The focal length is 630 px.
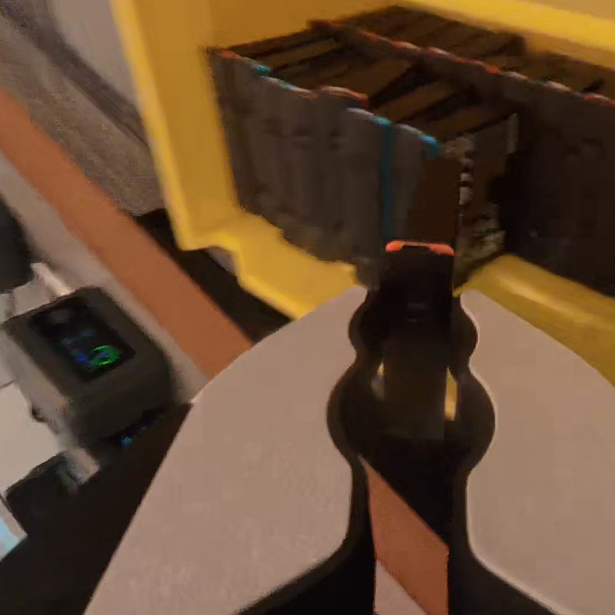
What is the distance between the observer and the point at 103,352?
0.362 m

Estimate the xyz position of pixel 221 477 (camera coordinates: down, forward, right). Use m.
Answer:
(0.022, 0.083, -0.010)

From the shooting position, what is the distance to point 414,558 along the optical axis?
0.286 metres

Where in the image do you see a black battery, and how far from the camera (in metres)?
[419,310], 0.127 metres

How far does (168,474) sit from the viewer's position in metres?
0.085

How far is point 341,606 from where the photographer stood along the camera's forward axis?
70 mm

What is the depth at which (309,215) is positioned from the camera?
0.697 feet

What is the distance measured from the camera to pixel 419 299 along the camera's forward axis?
0.411ft

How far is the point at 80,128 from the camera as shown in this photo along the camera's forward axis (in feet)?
7.836

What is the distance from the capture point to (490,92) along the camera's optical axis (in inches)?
7.15
